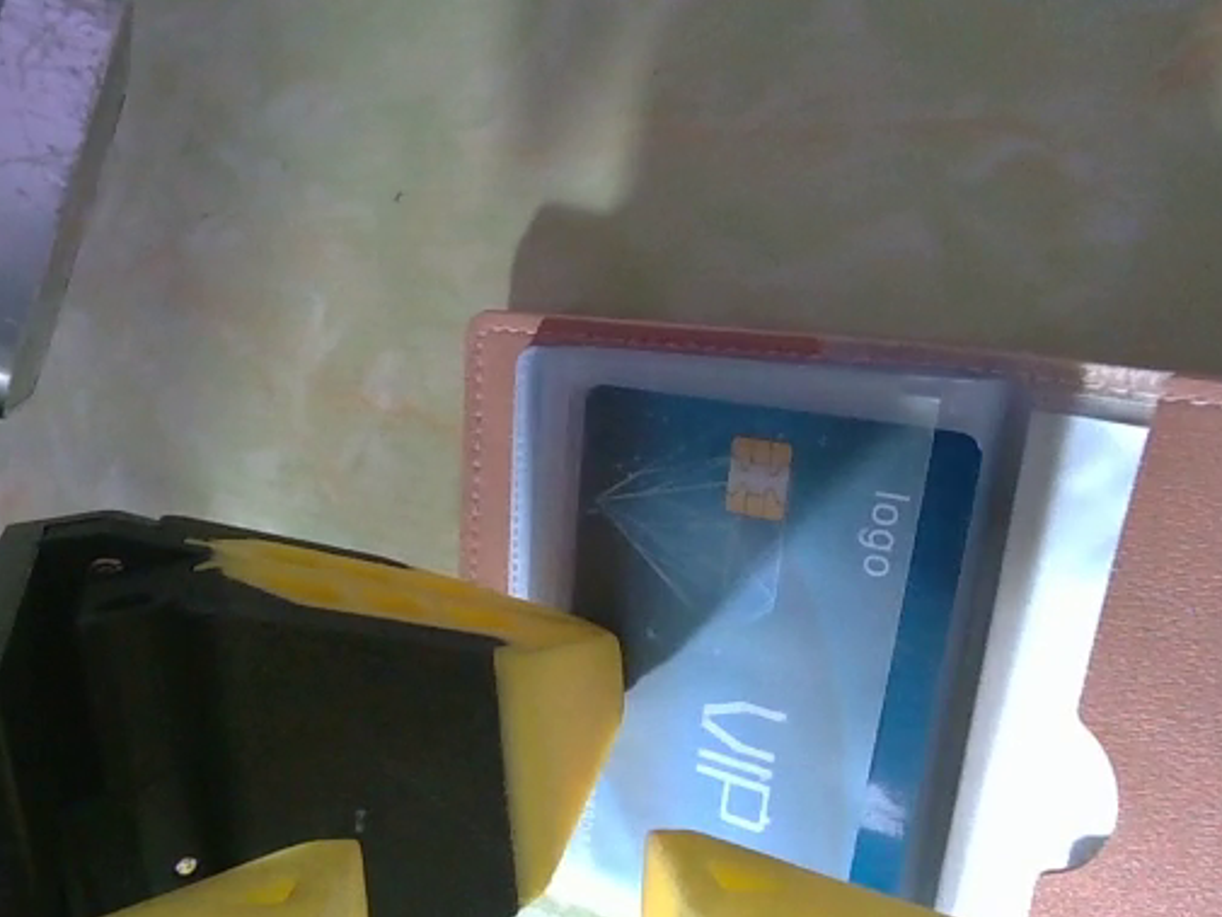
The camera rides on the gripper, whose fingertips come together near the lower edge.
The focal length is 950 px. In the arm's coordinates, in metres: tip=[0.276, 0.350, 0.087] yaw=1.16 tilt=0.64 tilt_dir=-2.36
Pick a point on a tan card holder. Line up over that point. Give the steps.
Tan card holder: pixel (1153, 910)
Spot straight below the gripper: (724, 686)
Offset right in the image ≈ 0.055 m
Offset up in the image ≈ -0.021 m
Image right, in the arm's axes = (cos(yaw), sin(yaw)) = (cos(1.16), sin(1.16)) = (0.399, 0.917)
Image up, in the arm's axes = (-sin(yaw), cos(yaw)) = (-0.917, 0.399)
Move = offset right × image right + offset up × image up = 0.055 × (0.399, 0.917) + (-0.021) × (-0.917, 0.399) = (0.041, 0.042) m
Target = tip + move = (0.276, 0.350) + (0.041, 0.042) = (0.317, 0.392) m
Distance to move = √(0.041² + 0.042²) = 0.059 m
Lined up before the move (within 0.02 m)? 0.059 ≥ 0.02, so no
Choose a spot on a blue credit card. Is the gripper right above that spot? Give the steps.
Blue credit card: pixel (751, 564)
Spot straight below the gripper: (724, 686)
Offset right in the image ≈ 0.004 m
Offset up in the image ≈ 0.019 m
Image right, in the arm's axes = (cos(yaw), sin(yaw)) = (cos(1.16), sin(1.16)) = (0.399, 0.917)
Image up, in the arm's axes = (-sin(yaw), cos(yaw)) = (-0.917, 0.399)
Move = offset right × image right + offset up × image up = 0.004 × (0.399, 0.917) + 0.019 × (-0.917, 0.399) = (-0.016, 0.011) m
Target = tip + move = (0.276, 0.350) + (-0.016, 0.011) = (0.260, 0.361) m
Distance to move = √((-0.016)² + 0.011²) = 0.019 m
Lined up (within 0.02 m)? 0.019 < 0.02, so yes
